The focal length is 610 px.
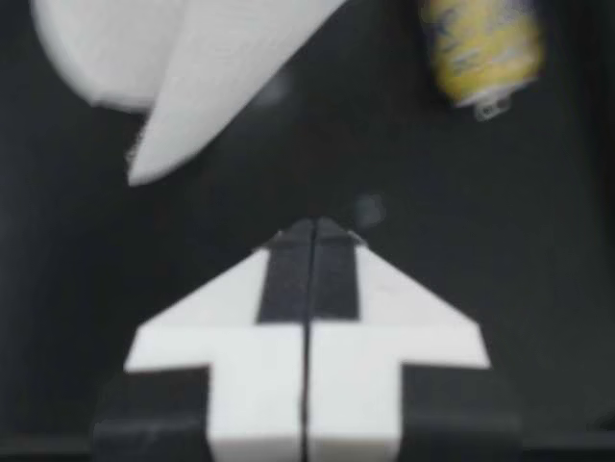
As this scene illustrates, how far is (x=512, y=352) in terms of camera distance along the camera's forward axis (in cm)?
47.6

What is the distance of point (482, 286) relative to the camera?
18.56 inches

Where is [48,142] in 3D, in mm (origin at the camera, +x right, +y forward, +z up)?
(-147, 352, 56)

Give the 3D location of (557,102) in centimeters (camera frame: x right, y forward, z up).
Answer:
(21.6, 52.1, 11.7)

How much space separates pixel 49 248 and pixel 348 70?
0.766 feet

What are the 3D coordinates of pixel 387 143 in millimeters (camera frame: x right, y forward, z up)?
(60, 446, 70)

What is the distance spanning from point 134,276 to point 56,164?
79mm

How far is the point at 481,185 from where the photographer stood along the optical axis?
480 millimetres

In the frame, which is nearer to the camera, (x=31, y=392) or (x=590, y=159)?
(x=31, y=392)

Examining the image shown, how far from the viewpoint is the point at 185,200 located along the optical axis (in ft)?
1.251

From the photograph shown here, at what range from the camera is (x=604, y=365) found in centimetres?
51.5

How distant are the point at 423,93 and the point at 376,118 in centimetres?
4.8

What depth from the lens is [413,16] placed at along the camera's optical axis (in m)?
0.465

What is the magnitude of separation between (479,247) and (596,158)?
0.156 m

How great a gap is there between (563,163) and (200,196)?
317 mm

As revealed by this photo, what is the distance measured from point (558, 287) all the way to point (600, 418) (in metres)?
0.114

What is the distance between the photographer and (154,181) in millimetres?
374

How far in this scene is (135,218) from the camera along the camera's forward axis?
0.367m

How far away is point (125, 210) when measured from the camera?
365 mm

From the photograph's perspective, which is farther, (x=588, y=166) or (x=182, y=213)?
(x=588, y=166)
